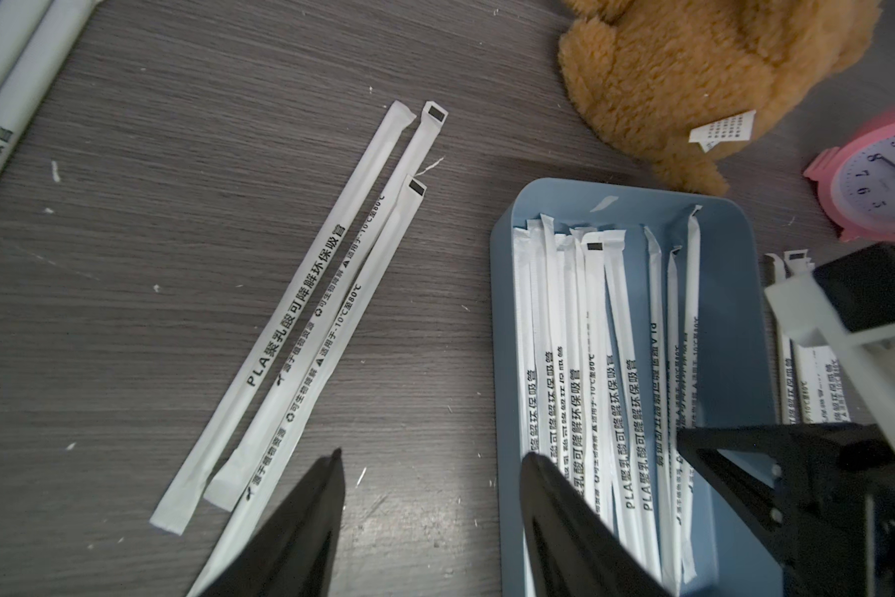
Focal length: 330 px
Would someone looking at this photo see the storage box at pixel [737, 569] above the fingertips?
no

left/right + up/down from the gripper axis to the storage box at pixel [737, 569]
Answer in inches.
right 8.0 inches, down 6.4 inches

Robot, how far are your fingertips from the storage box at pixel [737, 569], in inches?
10.4 inches

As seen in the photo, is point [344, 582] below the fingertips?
yes

